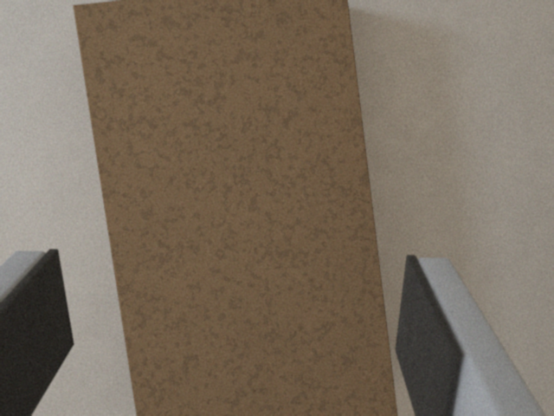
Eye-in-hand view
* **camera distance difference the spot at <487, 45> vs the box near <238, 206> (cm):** 5.3
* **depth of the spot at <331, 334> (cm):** 29.7
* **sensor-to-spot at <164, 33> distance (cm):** 28.0
